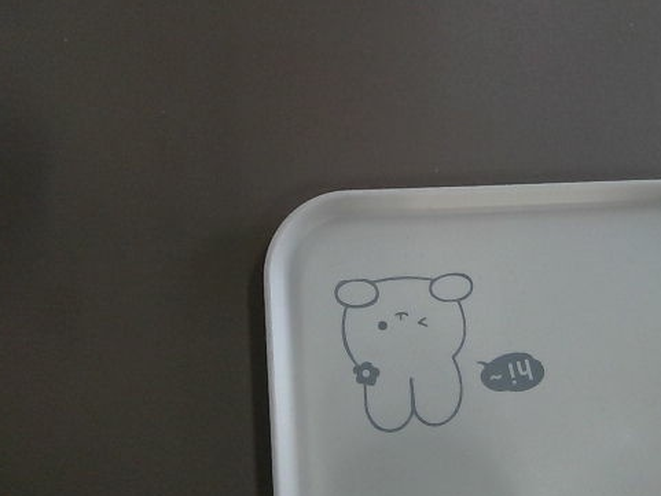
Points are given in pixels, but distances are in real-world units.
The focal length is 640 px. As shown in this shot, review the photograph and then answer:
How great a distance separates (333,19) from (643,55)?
5.91 inches

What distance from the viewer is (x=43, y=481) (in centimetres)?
25.1

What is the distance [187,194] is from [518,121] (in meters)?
0.15

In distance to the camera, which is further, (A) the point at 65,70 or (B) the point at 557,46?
(B) the point at 557,46

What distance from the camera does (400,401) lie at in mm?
266

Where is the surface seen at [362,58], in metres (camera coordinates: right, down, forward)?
(0.014, -0.085, 0.281)

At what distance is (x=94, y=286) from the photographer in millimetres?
260

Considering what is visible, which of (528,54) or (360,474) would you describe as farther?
(528,54)

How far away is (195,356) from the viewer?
0.857ft

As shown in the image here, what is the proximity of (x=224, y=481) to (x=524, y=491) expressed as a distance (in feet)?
0.40

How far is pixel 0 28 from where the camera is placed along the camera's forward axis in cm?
26.7

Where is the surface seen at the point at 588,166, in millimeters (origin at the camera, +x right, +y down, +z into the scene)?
(119, -37, 287)

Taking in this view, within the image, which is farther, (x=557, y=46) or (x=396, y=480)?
(x=557, y=46)

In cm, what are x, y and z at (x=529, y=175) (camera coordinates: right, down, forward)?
(9.0, -3.3, 28.4)

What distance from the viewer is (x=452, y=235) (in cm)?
27.6

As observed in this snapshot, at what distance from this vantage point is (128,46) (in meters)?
0.27

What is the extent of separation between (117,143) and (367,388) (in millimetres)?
144

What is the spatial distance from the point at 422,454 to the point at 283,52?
180 millimetres

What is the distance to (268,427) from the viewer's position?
26.1 cm

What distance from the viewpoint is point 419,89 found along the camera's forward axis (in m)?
0.28
